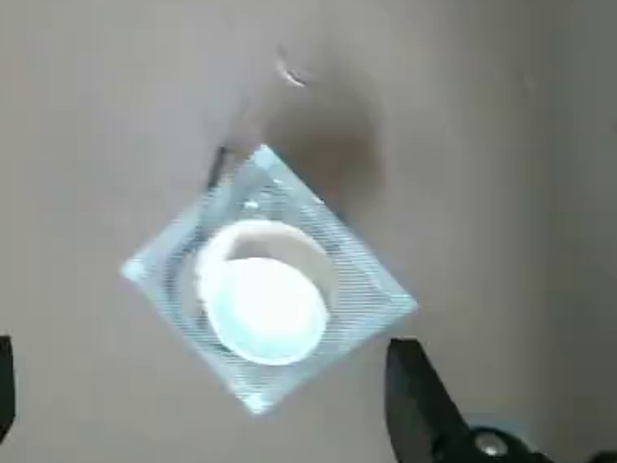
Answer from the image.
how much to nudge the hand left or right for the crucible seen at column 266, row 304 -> 0.8in to the right
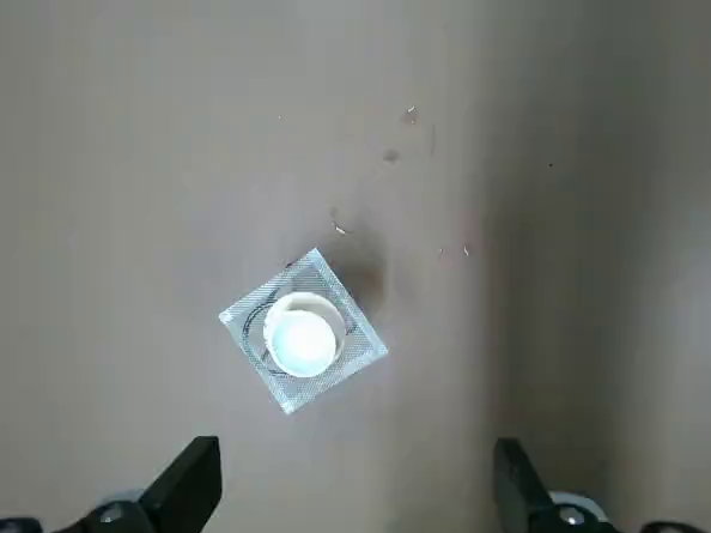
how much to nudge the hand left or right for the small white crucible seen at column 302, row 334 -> 3.0in to the left
